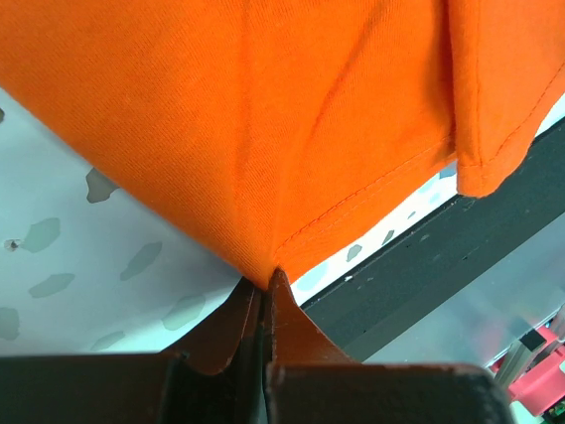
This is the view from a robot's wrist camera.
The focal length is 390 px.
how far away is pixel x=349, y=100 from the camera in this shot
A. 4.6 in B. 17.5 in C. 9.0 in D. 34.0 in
A
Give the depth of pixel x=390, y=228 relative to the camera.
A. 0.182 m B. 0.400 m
A
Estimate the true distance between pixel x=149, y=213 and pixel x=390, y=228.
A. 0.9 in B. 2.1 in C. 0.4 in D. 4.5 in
D
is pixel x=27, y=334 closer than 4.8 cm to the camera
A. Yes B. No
B
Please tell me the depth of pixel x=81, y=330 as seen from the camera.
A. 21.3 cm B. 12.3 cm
B
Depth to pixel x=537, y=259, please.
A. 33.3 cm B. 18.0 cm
A
